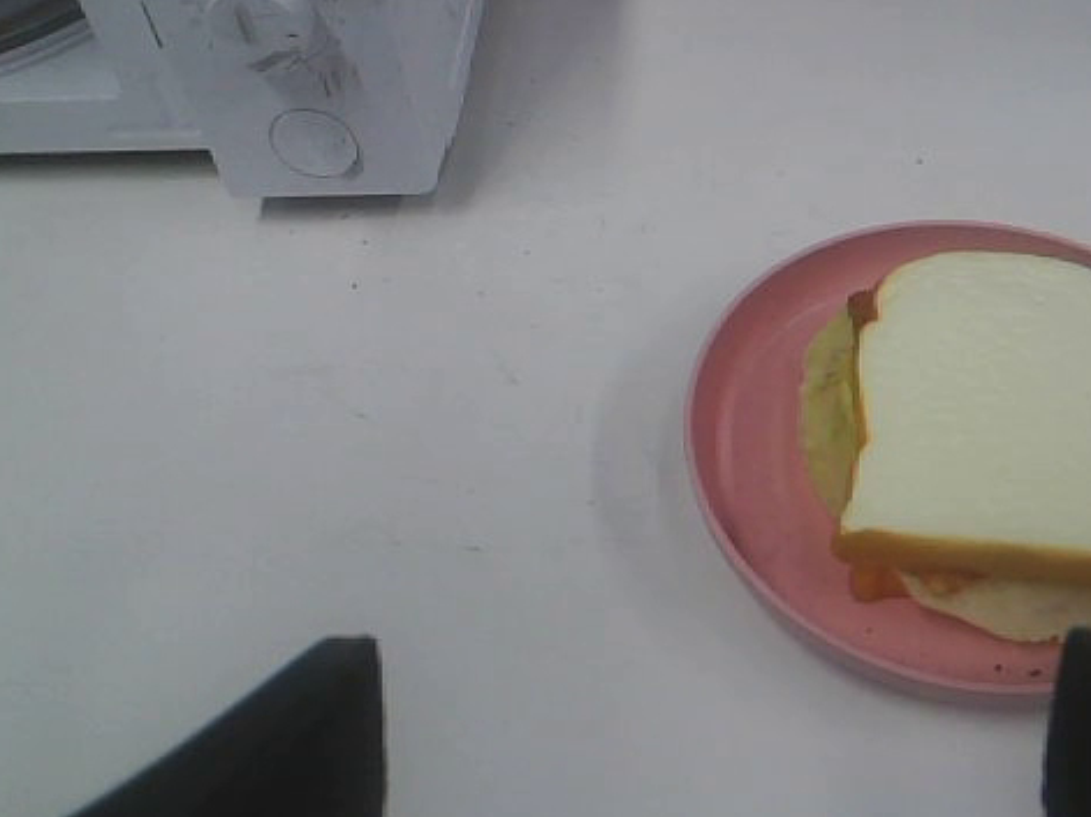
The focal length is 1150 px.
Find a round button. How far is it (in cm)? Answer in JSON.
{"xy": [311, 142], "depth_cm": 49.7}
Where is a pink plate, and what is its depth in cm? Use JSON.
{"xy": [770, 524], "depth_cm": 41.2}
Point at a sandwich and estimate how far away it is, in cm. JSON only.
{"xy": [1022, 477], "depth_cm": 37.0}
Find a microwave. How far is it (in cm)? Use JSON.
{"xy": [290, 42], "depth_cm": 44.1}
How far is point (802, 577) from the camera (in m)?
0.399
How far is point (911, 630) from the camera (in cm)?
38.4
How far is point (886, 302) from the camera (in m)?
0.418
